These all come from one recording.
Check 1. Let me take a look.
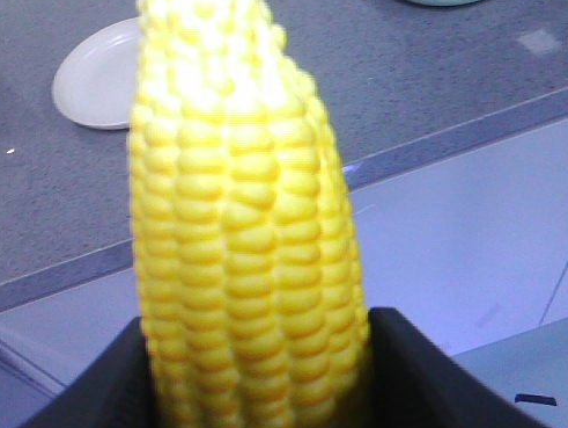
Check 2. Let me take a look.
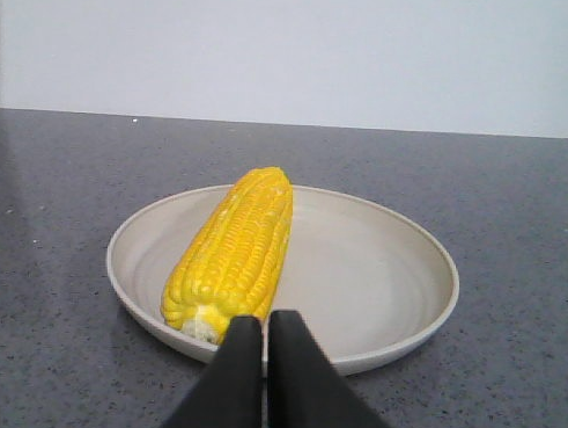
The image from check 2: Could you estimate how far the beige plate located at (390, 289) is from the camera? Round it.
About 0.32 m from the camera.

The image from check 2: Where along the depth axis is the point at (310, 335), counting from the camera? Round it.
Roughly 0.10 m.

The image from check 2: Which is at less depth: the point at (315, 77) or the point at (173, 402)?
Closer: the point at (173, 402)

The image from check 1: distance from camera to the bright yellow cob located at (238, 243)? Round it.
It's about 0.09 m away.

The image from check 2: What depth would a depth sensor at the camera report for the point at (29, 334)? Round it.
Estimated at 0.26 m.

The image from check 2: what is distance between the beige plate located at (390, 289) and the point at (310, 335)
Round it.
Close to 0.22 m.

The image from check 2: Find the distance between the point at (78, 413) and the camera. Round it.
Depth: 0.22 m.

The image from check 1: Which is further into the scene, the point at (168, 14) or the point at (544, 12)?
The point at (544, 12) is further away.

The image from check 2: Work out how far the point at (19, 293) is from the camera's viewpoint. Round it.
0.29 m from the camera.

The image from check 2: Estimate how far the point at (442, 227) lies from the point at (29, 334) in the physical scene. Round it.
My estimate is 0.28 m.

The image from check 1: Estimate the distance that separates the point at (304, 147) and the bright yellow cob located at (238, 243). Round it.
About 0.02 m apart.

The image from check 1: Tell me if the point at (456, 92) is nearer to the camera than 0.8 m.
yep

